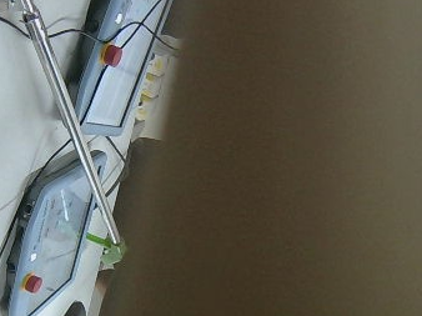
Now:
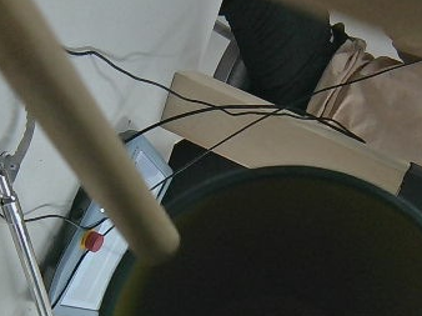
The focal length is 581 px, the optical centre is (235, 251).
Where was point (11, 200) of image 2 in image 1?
[35, 16]
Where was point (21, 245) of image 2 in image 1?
[47, 62]
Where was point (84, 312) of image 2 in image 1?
[106, 129]
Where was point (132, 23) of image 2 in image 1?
out of view
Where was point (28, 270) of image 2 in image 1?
[55, 87]
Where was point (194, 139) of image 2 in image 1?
out of view
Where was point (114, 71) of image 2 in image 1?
out of view
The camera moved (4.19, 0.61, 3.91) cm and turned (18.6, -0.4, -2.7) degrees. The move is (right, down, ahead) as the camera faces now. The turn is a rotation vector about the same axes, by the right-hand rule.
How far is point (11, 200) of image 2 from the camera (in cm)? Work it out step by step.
Match in image 1: (35, 16)
Lens distortion: small
Without the rotation = (35, 16) rotated by (-18.6, 0.4, 2.7) degrees = (60, 208)
Shift in x = 60 - 11 = 49 px
Pixels from centre = 60 - 235 = -175 px
Depth = (focal length * move right - pixels from centre * move ahead) / shift = (581 * 4.19 - (-175) * 3.91) / 49 = (2434.39 - (-684.25)) / 49 = 3118.64 / 49 = 63.6 cm
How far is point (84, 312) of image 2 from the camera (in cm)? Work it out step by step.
Match in image 1: (106, 129)
Lens distortion: small
Without the rotation = (106, 129) rotated by (-18.6, 0.4, 2.7) degrees = (114, 314)
Shift in x = 114 - 84 = 30 px
Pixels from centre = 114 - 235 = -121 px
Depth = (focal length * move right - pixels from centre * move ahead) / shift = (581 * 4.19 - (-121) * 3.91) / 30 = (2434.39 - (-473.11)) / 30 = 2907.5 / 30 = 96.9 cm
